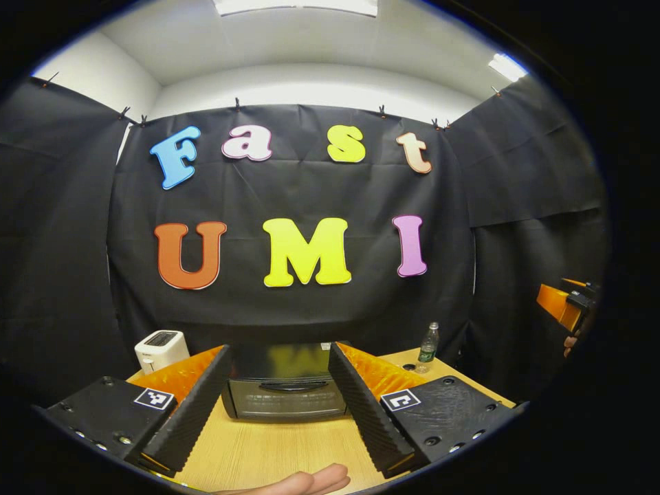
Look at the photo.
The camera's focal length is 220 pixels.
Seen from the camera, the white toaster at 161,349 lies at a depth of 39.6 cm.
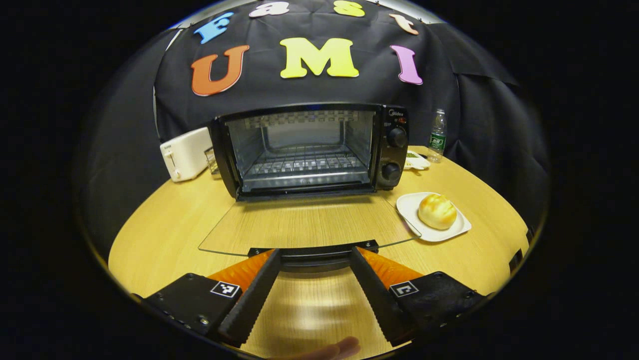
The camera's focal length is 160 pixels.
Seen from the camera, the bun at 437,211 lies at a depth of 18.7 cm.
